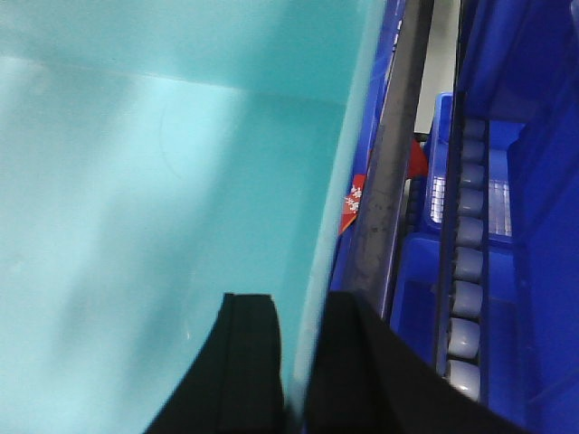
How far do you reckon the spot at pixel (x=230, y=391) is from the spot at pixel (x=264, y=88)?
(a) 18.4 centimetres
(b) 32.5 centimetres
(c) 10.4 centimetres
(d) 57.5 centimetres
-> a
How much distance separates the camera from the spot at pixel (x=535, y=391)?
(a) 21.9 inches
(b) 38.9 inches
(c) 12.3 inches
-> c
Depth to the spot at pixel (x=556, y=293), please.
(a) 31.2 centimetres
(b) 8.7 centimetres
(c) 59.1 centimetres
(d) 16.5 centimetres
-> a
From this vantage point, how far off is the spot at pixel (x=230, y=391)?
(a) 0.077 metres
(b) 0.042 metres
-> a
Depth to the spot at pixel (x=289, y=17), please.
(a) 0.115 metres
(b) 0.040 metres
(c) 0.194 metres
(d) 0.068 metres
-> c
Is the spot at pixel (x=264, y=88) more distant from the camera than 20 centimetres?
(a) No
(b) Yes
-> b
